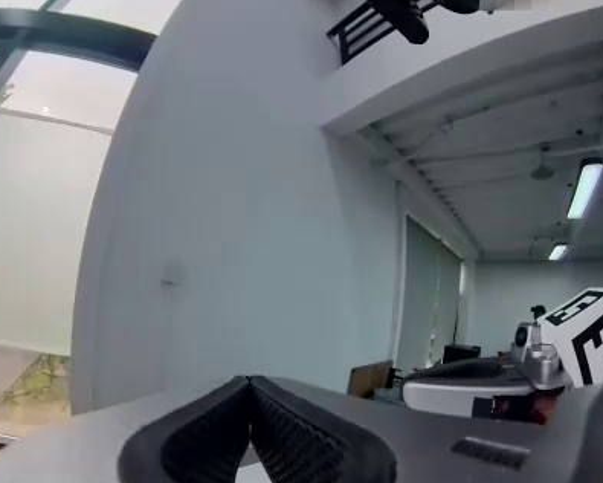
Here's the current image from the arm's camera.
viewer distance to the spot at pixel x=283, y=340: 118.3 centimetres
distance between the spot at pixel x=203, y=251 and the spot at pixel x=299, y=87: 135.5 centimetres
proximity winner the spot at pixel x=299, y=87 vs the spot at pixel x=153, y=98: the spot at pixel x=153, y=98
camera-to-spot at pixel x=203, y=251 distance: 94.9 centimetres
the spot at pixel x=167, y=60 distance from viewpoint: 91.1 centimetres
sensor-to-spot at pixel x=35, y=242 distance: 65.3 centimetres
the spot at pixel x=238, y=363 depth estimate: 99.4 centimetres
